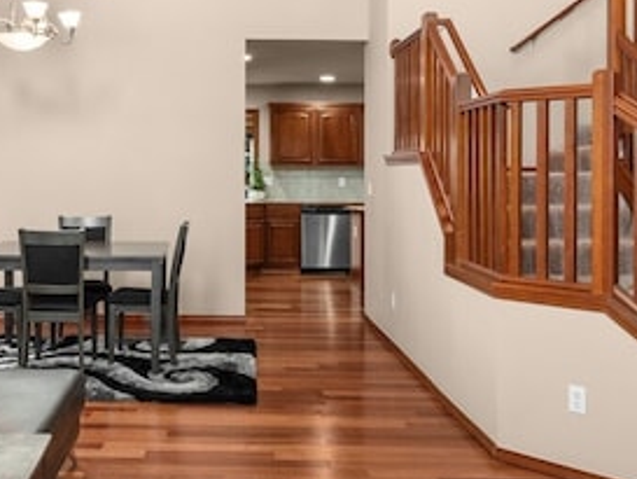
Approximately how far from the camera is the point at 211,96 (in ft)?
20.0

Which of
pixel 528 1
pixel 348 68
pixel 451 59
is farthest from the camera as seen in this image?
pixel 348 68

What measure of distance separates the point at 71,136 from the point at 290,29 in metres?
2.08

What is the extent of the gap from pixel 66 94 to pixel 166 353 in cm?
244

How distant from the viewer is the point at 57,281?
14.4 feet

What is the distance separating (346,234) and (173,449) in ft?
19.8

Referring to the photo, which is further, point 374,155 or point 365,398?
point 374,155

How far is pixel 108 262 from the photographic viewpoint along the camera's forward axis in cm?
452

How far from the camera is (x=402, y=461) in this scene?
346 centimetres

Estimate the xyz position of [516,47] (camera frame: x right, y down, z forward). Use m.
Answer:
(1.45, -1.45, 5.62)

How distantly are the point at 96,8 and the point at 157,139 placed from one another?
48.1 inches

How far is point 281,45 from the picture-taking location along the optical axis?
6485 mm

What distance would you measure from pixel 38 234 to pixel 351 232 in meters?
5.39

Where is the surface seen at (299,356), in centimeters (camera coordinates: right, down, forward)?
(-16, 80, 529)

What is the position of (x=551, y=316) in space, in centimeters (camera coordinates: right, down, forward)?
(97, 31, 333)

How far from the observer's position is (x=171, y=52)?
6020 mm

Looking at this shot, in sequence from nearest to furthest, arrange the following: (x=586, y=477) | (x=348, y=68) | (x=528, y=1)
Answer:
1. (x=586, y=477)
2. (x=528, y=1)
3. (x=348, y=68)

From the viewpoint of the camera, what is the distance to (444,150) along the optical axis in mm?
4262

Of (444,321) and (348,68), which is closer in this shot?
(444,321)

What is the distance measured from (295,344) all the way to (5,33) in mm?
3034

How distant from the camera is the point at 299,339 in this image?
5795 mm

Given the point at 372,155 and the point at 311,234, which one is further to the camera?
the point at 311,234

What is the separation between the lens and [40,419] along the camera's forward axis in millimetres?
2498
